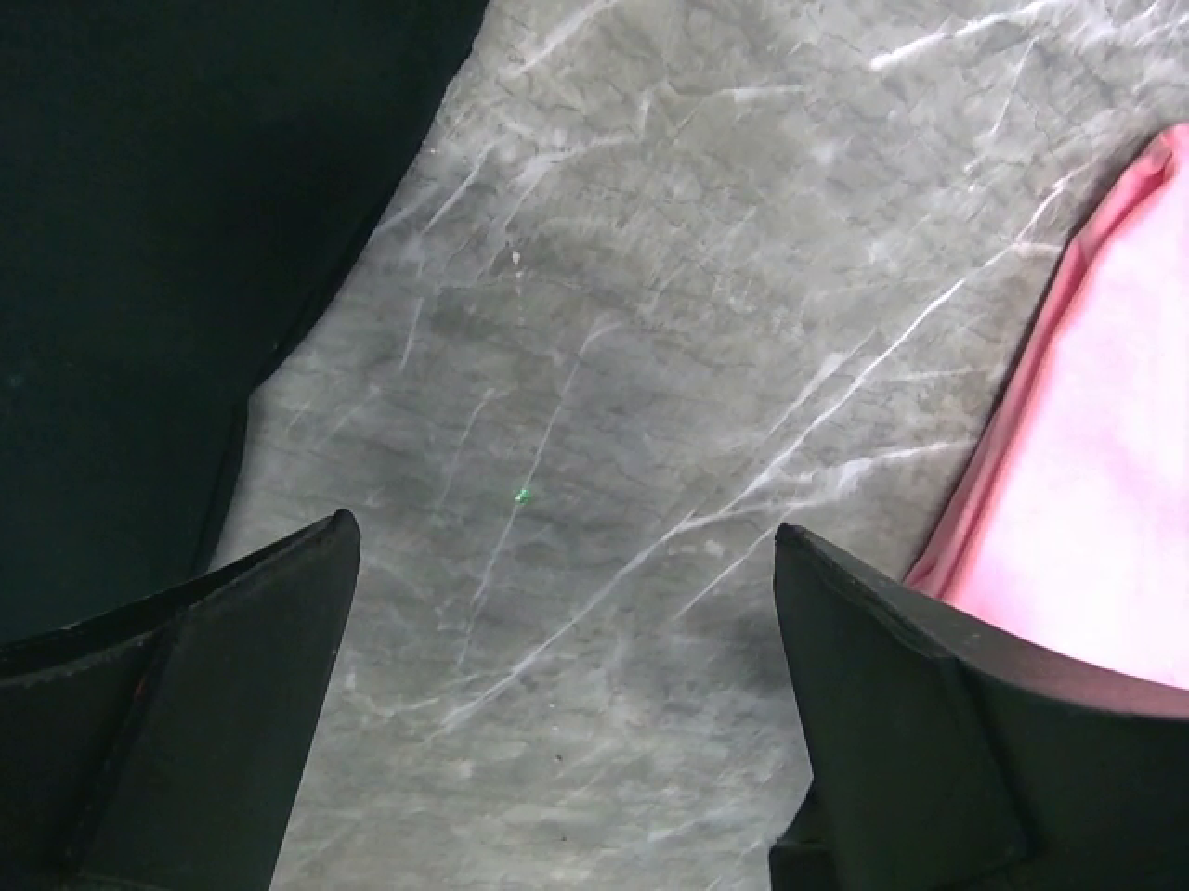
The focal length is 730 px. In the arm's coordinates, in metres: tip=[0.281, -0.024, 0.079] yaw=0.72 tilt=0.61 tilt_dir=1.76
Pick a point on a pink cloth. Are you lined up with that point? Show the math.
Pink cloth: at (1059, 546)
Going straight down, the gripper lands at: (494, 429)
Offset right in the image ≈ 0.207 m
Offset up in the image ≈ -0.060 m
Image right, in the arm's axes = (cos(yaw), sin(yaw)) = (cos(0.72), sin(0.72)) = (0.752, 0.659)
Image up, in the arm's axes = (-sin(yaw), cos(yaw)) = (-0.659, 0.752)
Move = offset right · image right + offset up · image up = 0.207 · (0.752, 0.659) + (-0.060) · (-0.659, 0.752) = (0.195, 0.091) m
New position = tip + move = (0.281, -0.024) + (0.195, 0.091) = (0.476, 0.067) m
Distance to move = √(0.195² + 0.091²) = 0.215 m
Lined up (within 0.02 m)? 0.215 ≥ 0.02, so no
